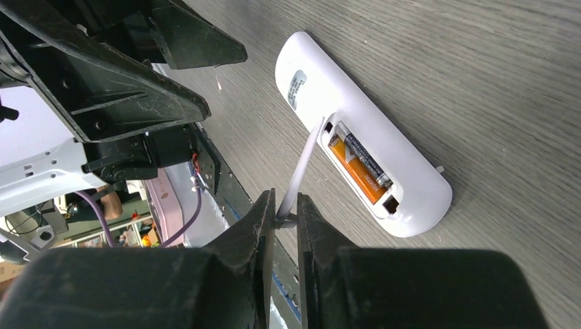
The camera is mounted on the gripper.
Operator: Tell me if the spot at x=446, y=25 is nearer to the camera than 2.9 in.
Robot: no
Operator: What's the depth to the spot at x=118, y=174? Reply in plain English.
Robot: The depth of the spot at x=118, y=174 is 15.8 in.
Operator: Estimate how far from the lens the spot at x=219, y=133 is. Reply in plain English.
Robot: The spot at x=219, y=133 has a depth from the camera of 15.7 in.
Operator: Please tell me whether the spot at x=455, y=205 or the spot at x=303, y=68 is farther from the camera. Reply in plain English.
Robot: Of the spot at x=455, y=205 and the spot at x=303, y=68, the one with the larger depth is the spot at x=303, y=68.
